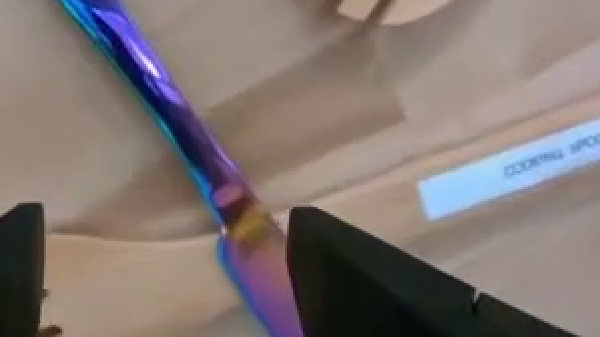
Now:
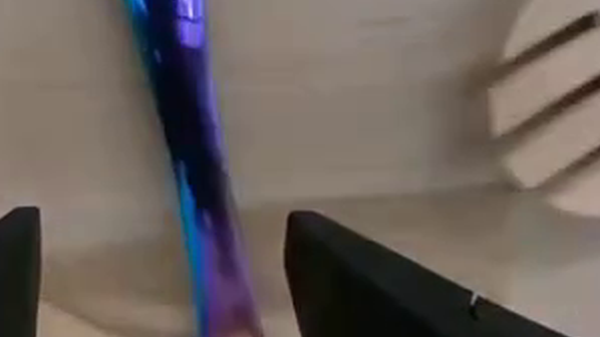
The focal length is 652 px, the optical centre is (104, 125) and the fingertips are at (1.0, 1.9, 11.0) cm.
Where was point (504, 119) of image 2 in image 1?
out of view
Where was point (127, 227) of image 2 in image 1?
[131, 165]
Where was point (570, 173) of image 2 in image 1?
[386, 2]
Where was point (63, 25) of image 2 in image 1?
[38, 48]
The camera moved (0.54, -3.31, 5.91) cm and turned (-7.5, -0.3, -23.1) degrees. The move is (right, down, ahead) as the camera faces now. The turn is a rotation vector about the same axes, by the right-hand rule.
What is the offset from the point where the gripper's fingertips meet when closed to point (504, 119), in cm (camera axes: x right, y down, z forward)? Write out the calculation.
Match in image 1: out of view, so can't triangulate
Depth ≈ 11.9 cm
Right of the camera = (x - centre x) · depth / focal length = (504 - 104) · 11.9 / 652 = 7.3 cm
Down from the camera = (y - centre y) · depth / focal length = (119 - 125) · 11.9 / 652 = -0.1 cm
From the fingertips = (right, down, depth) - fingertips = (7.3, -0.1, 11.9) - (1.0, 1.9, 11.0) = (6.3, -2.0, 0.9) cm
Between the fingers? no
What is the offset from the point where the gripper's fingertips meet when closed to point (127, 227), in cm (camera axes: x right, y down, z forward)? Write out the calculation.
Match in image 1: (131, 165)
Lens distortion: small
Without the rotation = (131, 165) rotated by (7.5, 0.3, 23.1) degrees = (133, 90)
Shift in y = 90 - 227 = -137 px
Pixels from centre = 90 - 125 = -35 px
Depth = (focal length · move down - pixels from centre · move ahead) / shift = (652 · (-3.31) - (-35) · 5.91) / (-137) = (-2158.12 - (-206.85)) / (-137) = -1951.27 / (-137) = 14.2 cm
Right of the camera = (x - centre x) · depth / focal length = (127 - 104) · 14.2 / 652 = 0.5 cm
Down from the camera = (y - centre y) · depth / focal length = (227 - 125) · 14.2 / 652 = 2.2 cm
From the fingertips = (right, down, depth) - fingertips = (0.5, 2.2, 14.2) - (1.0, 1.9, 11.0) = (-0.5, 0.3, 3.2) cm
Between the fingers? no
